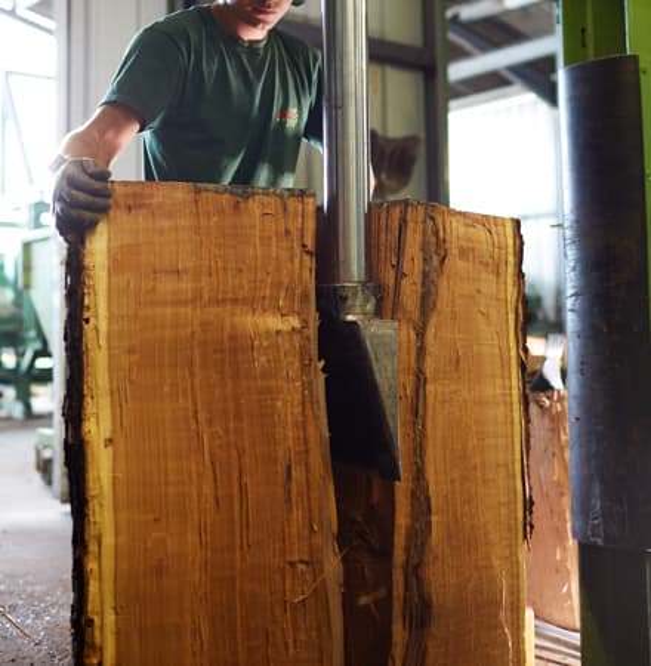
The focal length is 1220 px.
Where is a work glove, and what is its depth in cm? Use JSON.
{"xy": [80, 196], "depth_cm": 239.4}
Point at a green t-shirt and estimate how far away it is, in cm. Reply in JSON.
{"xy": [221, 101], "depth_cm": 304.3}
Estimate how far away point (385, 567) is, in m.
2.63
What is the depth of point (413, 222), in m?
2.61
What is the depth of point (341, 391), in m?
2.59
